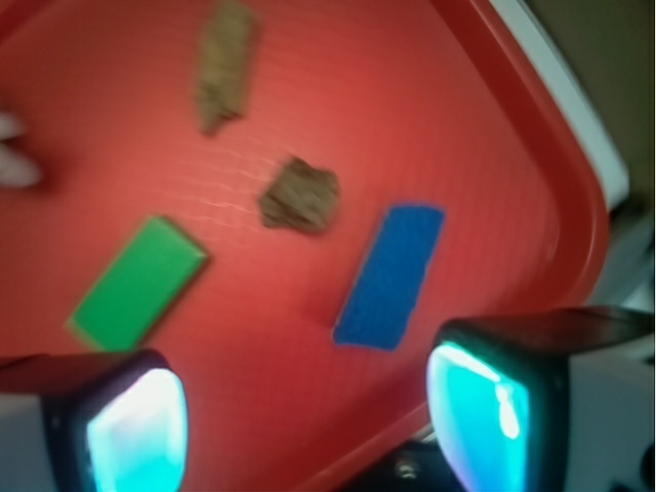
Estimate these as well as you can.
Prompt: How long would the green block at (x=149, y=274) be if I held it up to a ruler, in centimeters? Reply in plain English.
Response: It comes to about 6.5 cm.

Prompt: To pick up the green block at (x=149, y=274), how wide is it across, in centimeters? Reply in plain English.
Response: Maybe 3.2 cm.

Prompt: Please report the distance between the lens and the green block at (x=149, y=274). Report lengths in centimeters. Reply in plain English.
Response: It's roughly 15.2 cm from the lens.

